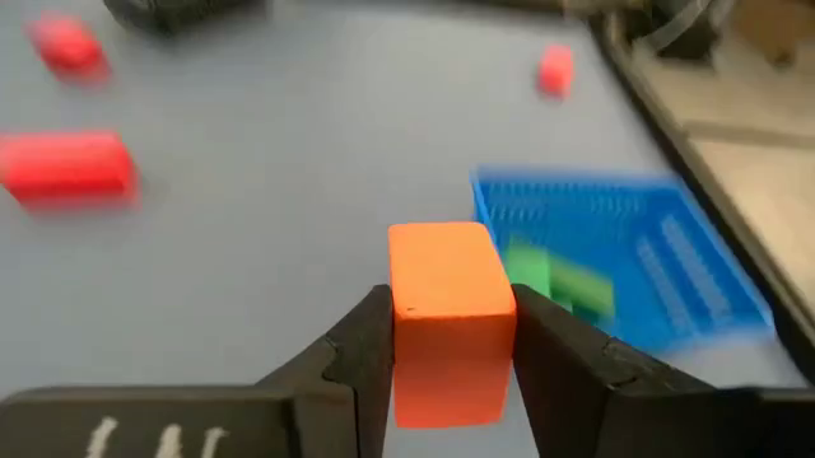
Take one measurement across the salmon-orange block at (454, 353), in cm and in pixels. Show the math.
True size ≈ 5.6 cm
Edge pixels: (450, 223), (457, 425)
Size in pixels = √((457 − 450)² + (425 − 223)²) = 202 px
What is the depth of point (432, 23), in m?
0.494
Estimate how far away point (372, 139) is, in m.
0.345
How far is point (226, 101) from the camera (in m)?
0.347
